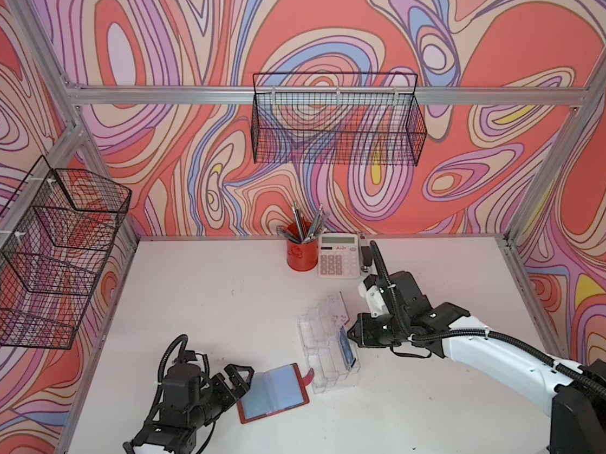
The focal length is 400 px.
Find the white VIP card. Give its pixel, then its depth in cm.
(326, 300), 97.7 cm
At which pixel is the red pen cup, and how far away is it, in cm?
(301, 257), 111.5 cm
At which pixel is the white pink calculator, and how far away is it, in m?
(339, 252), 1.177 m
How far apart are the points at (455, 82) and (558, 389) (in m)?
0.76
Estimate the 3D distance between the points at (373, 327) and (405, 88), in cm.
57.5
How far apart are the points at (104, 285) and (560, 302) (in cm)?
124.3
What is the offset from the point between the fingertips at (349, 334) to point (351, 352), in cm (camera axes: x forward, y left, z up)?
-1.6, -0.2, -3.7
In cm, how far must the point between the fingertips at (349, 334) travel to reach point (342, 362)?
7.5
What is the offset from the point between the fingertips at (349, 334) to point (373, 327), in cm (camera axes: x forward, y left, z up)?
-10.3, -3.5, 2.8
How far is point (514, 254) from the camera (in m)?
1.27
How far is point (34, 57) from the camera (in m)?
0.83
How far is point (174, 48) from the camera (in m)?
0.87
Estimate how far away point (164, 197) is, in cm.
116.0
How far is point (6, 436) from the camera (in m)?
0.74
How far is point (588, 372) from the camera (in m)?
0.47
